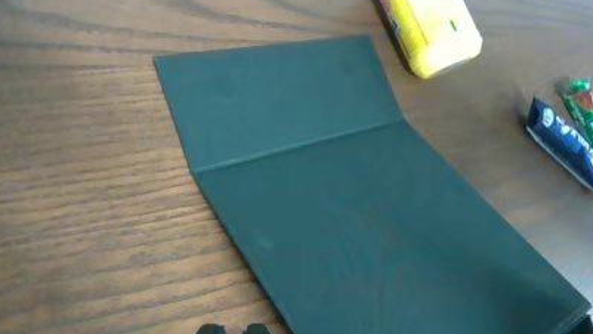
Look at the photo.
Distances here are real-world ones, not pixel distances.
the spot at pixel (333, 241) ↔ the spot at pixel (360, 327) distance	0.05 meters
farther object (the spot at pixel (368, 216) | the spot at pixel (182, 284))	the spot at pixel (368, 216)
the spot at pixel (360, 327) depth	0.25 meters
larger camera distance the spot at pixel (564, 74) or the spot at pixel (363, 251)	the spot at pixel (564, 74)
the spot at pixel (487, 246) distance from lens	0.33 meters
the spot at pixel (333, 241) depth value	0.29 meters
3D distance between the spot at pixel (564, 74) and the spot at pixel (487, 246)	0.36 meters
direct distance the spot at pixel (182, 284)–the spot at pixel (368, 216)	0.13 meters
